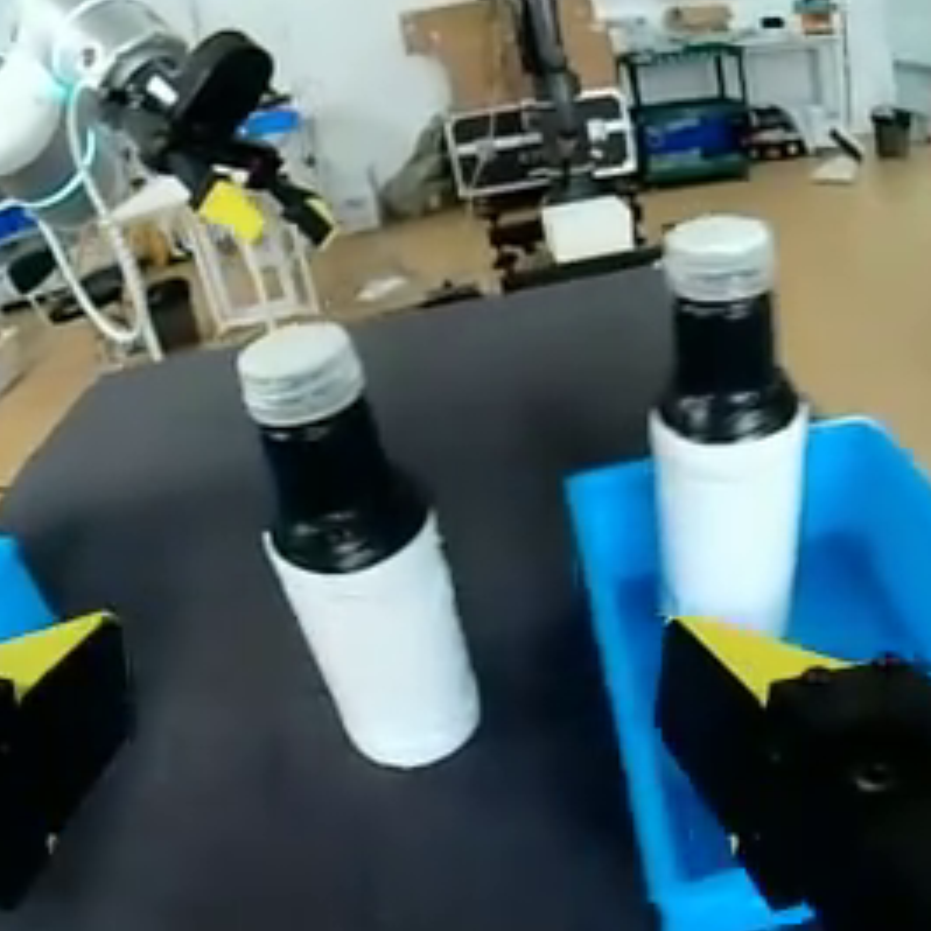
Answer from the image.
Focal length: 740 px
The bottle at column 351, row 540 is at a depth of 25.0 centimetres.
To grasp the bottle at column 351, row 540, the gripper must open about 6.0 centimetres.
